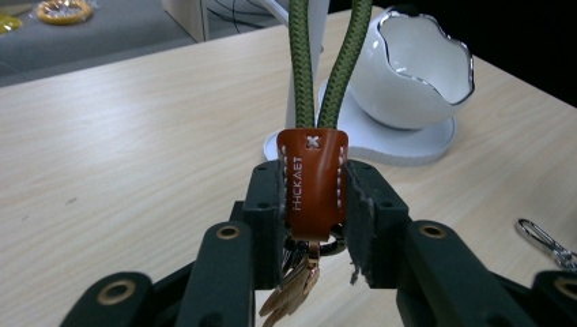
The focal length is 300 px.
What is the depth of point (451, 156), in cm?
33.6
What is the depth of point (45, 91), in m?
0.342
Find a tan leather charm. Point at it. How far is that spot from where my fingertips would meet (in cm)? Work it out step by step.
Where the fingertips would meet: at (313, 183), depth ~ 11.4 cm
Tan leather charm: at (313, 147), depth ~ 8.7 cm
Ahead = object depth - fingertip depth = 8.7 - 11.4 = -2.7 cm
Right of the fingertips ~ -0.2 cm
Down from the fingertips ~ -1.2 cm
Total distance = sqrt(ahead**2 + right**2 + down**2) = sqrt((-2.7)**2 + (-0.2)**2 + (-1.2)**2) = 3.0 cm
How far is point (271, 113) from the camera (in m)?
0.355
